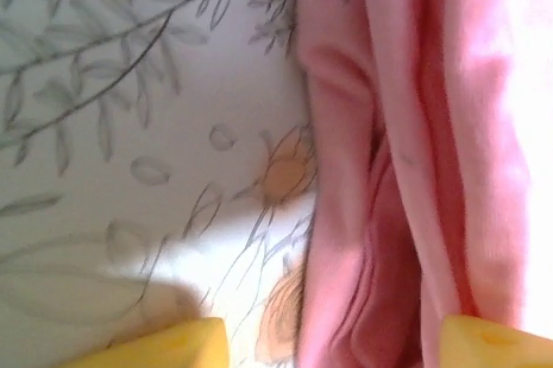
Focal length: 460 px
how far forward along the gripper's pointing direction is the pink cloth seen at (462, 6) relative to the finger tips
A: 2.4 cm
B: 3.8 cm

A: 2.4 cm

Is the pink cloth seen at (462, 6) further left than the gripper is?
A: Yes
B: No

B: No

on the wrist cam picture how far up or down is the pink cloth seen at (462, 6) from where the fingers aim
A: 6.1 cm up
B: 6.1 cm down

A: 6.1 cm up

